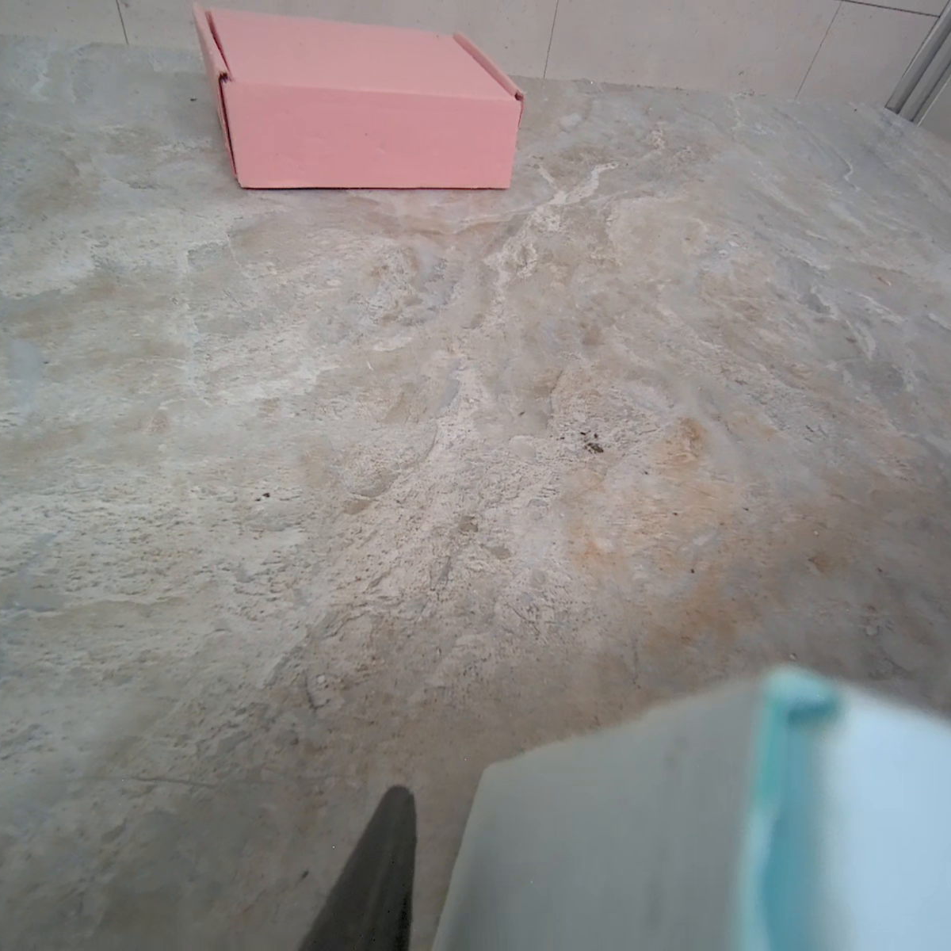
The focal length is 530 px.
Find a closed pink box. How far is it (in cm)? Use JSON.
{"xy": [370, 108], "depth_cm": 26.0}
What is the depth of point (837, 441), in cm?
22.4
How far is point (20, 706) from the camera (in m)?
0.119
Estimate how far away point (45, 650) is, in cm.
12.6
